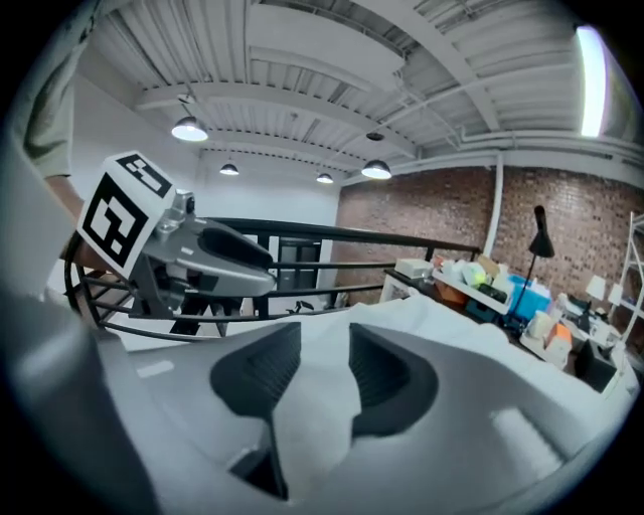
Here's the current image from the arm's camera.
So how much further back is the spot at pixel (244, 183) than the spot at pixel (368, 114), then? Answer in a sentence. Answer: Seen from the camera, the spot at pixel (244, 183) lies further off than the spot at pixel (368, 114) by about 9.3 feet.
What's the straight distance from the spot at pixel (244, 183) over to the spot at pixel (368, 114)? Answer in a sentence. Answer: From the spot at pixel (244, 183) to the spot at pixel (368, 114) it is 15.4 feet.
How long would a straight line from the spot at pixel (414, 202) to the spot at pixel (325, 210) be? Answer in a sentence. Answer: From the spot at pixel (414, 202) to the spot at pixel (325, 210) it is 13.0 feet.
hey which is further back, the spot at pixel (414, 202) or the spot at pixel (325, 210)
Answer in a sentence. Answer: When the spot at pixel (414, 202) and the spot at pixel (325, 210) are compared by camera distance, the farther is the spot at pixel (325, 210).
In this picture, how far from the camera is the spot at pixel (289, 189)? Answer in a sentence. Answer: The scene depth at the spot at pixel (289, 189) is 18.5 feet.
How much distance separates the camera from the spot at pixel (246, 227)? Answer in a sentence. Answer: From the lens, the spot at pixel (246, 227) is about 2.2 feet away.
